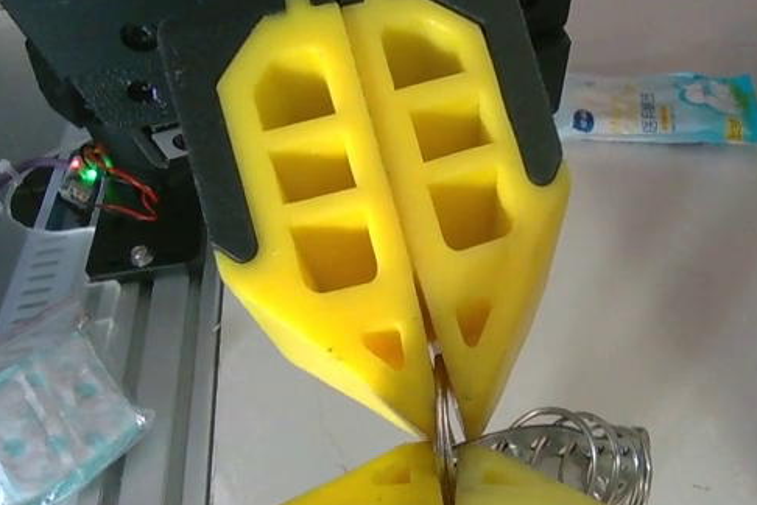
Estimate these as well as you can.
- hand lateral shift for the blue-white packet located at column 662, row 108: right 16 cm
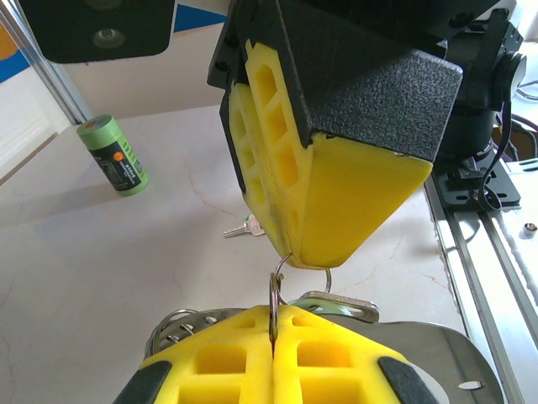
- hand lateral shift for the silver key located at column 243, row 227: left 3 cm
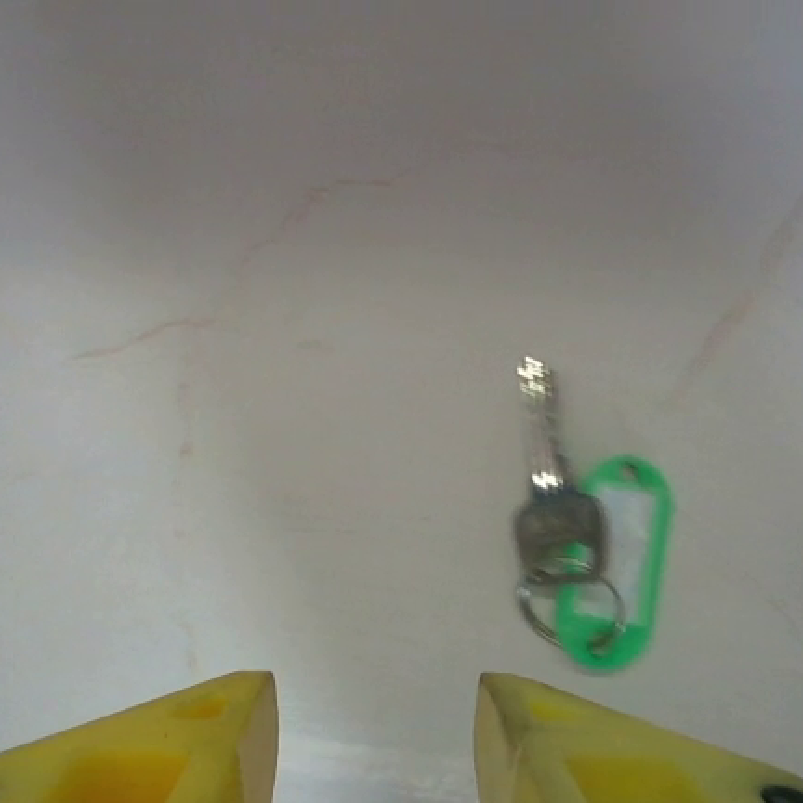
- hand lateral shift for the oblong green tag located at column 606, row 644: right 5 cm
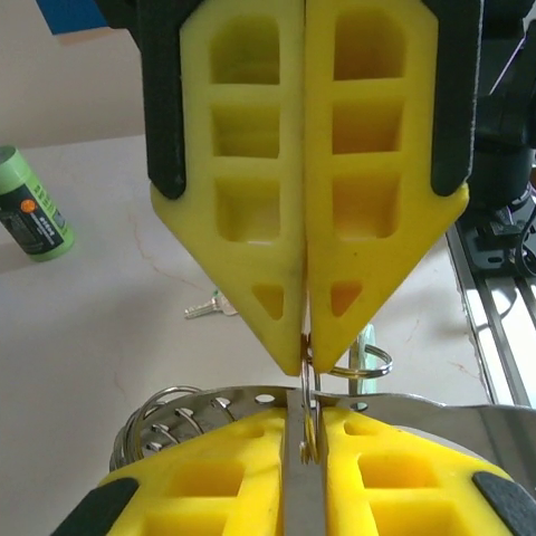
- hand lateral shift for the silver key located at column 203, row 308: left 8 cm
